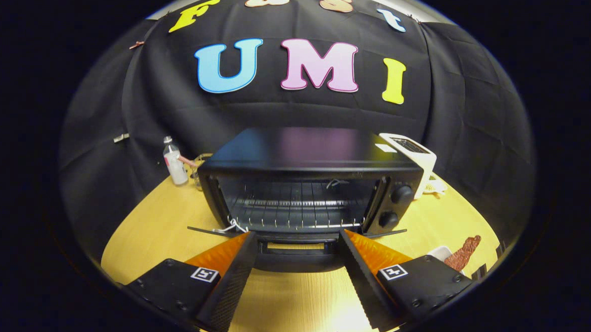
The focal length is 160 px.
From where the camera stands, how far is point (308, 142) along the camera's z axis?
29.4 cm

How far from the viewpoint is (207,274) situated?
60mm

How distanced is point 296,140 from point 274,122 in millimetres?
468

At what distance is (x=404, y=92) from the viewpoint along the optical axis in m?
0.675

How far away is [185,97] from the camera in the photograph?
0.607 metres

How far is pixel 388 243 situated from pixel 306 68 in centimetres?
78.4

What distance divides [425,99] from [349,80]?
55.7cm

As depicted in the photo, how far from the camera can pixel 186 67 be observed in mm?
533

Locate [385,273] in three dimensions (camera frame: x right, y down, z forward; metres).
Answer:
(0.049, 0.066, 0.059)

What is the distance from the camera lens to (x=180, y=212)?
363mm

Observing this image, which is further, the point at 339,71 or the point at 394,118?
the point at 394,118

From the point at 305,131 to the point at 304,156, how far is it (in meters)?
0.153

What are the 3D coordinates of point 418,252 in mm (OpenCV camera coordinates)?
(263, 210, 226)

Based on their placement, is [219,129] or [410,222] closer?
[410,222]

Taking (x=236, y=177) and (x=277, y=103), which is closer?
(x=236, y=177)

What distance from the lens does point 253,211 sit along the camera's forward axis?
0.325 meters

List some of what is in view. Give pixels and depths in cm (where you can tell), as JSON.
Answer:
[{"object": "white appliance", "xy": [412, 154], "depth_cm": 34.3}, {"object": "brown strip", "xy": [465, 252]}, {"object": "white dish", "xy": [440, 253]}, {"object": "wooden table", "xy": [145, 232]}, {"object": "wire rack", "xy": [297, 209]}, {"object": "black toaster oven", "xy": [311, 156], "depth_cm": 23.3}]

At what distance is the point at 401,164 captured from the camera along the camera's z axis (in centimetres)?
21.4
